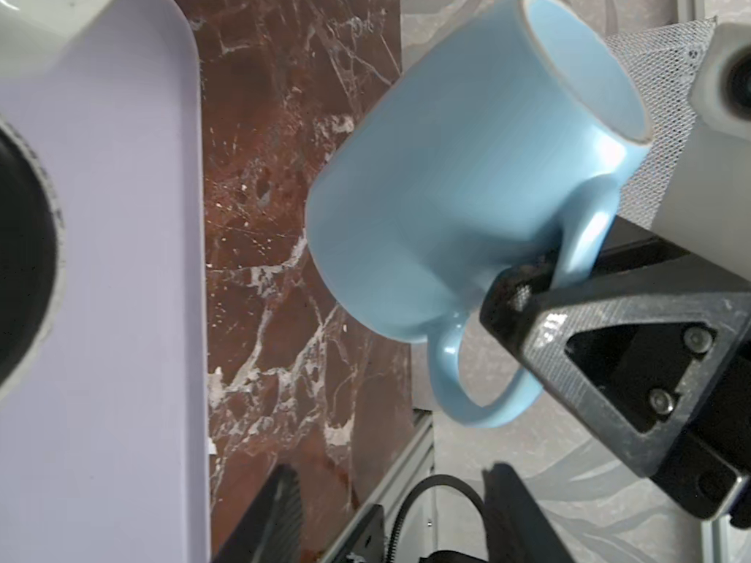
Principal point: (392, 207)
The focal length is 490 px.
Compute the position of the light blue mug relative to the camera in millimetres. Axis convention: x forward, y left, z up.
[126, -22, 9]
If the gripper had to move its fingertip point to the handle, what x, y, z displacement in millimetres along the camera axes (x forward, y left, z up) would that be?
[33, -51, 50]
